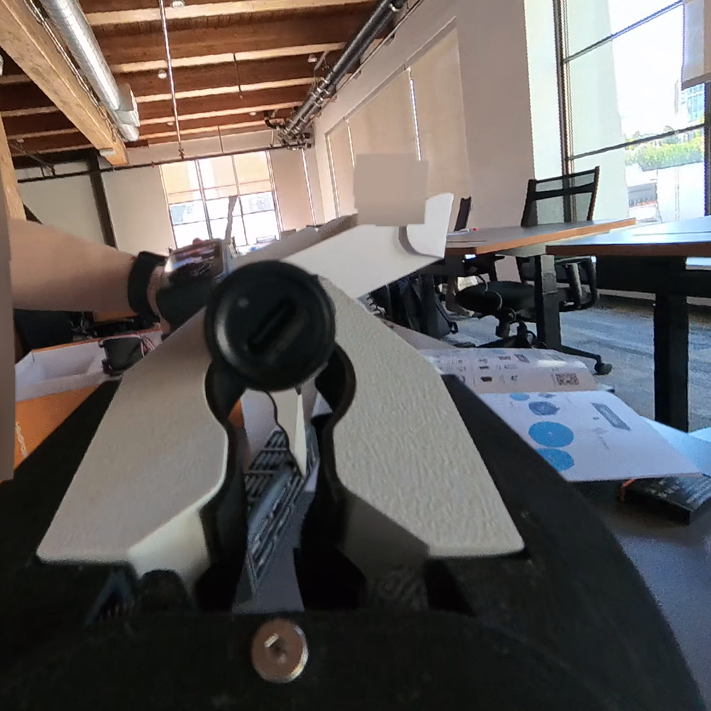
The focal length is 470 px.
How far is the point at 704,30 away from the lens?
10.196 ft

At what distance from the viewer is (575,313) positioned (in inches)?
153.48

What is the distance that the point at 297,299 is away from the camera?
0.089 metres

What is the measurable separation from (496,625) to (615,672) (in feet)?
0.041

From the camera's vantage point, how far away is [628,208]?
3.939 metres

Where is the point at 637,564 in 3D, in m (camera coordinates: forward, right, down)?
(0.300, 0.155, 0.116)

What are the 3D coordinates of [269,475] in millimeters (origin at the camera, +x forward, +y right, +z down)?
(346, -66, 88)

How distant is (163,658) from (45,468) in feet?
0.127

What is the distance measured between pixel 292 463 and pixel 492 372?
0.325m

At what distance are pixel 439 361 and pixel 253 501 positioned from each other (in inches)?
15.57

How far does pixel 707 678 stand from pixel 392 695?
253mm

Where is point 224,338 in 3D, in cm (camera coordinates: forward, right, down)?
(8.7, -2.6, -0.3)

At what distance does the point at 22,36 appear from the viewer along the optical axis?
3165 mm

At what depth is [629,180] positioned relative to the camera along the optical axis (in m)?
3.888

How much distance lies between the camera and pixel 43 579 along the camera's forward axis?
0.057 meters

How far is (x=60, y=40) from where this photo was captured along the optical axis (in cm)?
407.6

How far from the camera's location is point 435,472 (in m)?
0.079
